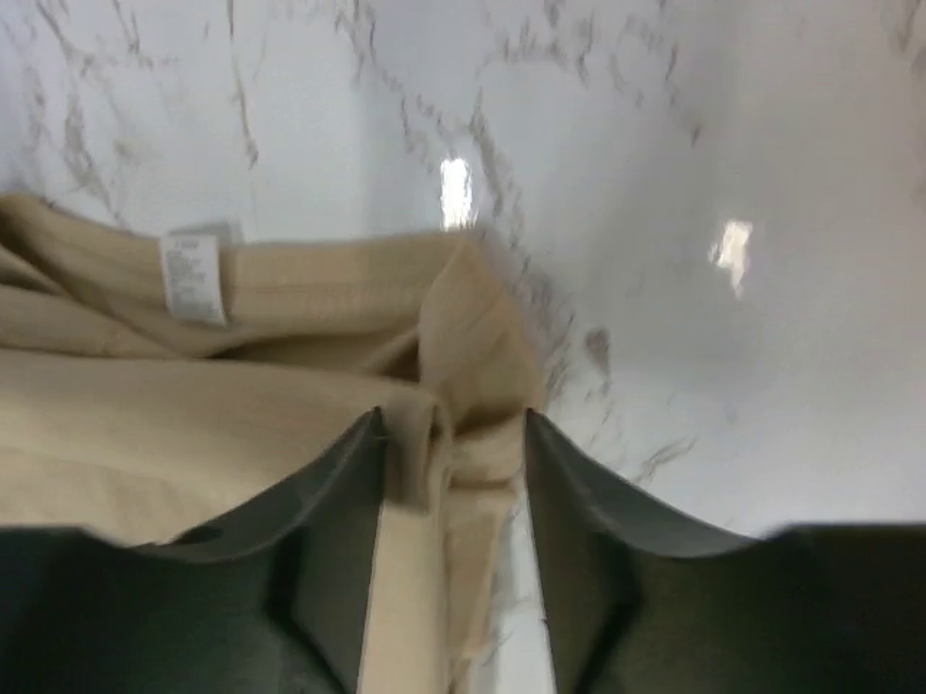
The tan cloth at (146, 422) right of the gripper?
nope
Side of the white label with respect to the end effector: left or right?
left
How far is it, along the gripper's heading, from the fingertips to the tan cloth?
around 12 millimeters
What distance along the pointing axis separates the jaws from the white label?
around 68 millimeters
